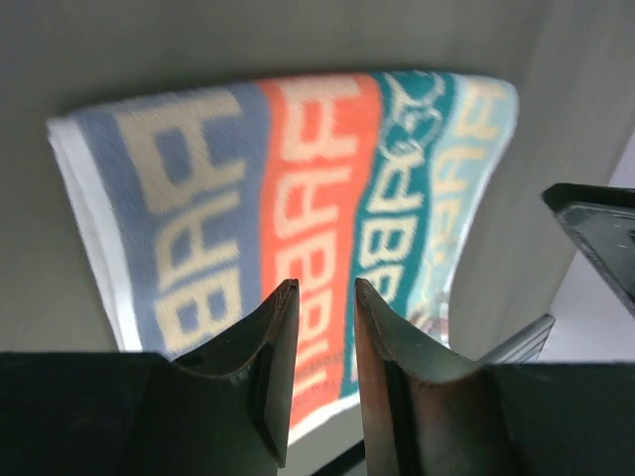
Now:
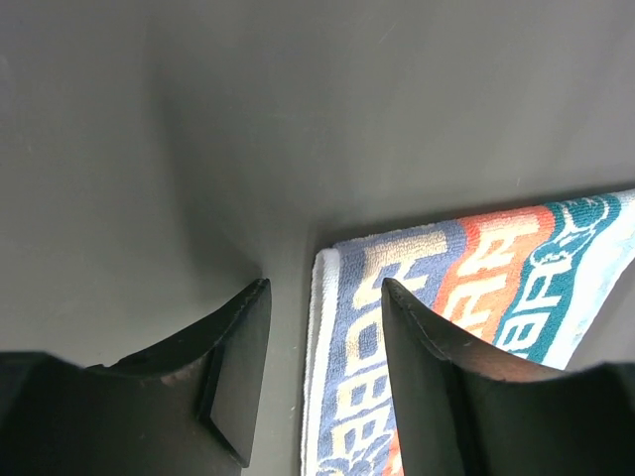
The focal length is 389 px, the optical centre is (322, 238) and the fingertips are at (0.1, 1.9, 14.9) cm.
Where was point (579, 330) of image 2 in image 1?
[454, 238]
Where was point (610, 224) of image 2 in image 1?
[454, 106]
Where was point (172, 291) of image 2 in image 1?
out of view
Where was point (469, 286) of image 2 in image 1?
[303, 175]
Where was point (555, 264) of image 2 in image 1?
[408, 155]
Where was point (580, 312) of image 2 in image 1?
[449, 216]
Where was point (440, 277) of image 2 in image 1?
[259, 161]
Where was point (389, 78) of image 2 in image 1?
out of view
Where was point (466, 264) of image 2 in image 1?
[288, 145]
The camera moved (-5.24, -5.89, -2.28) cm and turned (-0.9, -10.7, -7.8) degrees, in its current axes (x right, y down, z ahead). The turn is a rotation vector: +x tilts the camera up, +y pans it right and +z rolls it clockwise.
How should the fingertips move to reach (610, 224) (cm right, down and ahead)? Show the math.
Match in image 1: (454, 106)
Lens distortion: small
Corrected for the turn = (454, 106) rotated by (0.9, 10.7, 7.8) degrees = (562, 113)
Disparity in y = 113 - 224 = -111 px
Pixels from centre = 113 - 238 = -125 px
Depth = (focal length * move down - pixels from centre * move ahead) / disparity = (389 * (-5.89) - (-125) * (-2.28)) / (-111) = (-2291.21 - 285) / (-111) = -2576.21 / (-111) = 23.2 cm
Right of the camera ~ 17.4 cm
Down from the camera ~ -0.9 cm
Offset = (right, down, depth) - fingertips = (17.4, -0.9, 23.2) - (0.1, 1.9, 14.9) = (17.3, -2.8, 8.3) cm
If I closed now, would that point be between the fingertips? no
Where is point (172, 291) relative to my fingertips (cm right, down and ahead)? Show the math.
Match in image 1: out of view, so can't triangulate
Depth ~ 13.6 cm
Right of the camera = (x - centre x) * depth / focal length = (172 - 322) * 13.6 / 389 = -5.2 cm
Down from the camera = (y - centre y) * depth / focal length = (291 - 238) * 13.6 / 389 = 1.9 cm
Offset = (right, down, depth) - fingertips = (-5.2, 1.9, 13.6) - (0.1, 1.9, 14.9) = (-5.3, 0.0, -1.3) cm
If I closed now, would that point be between the fingertips? no
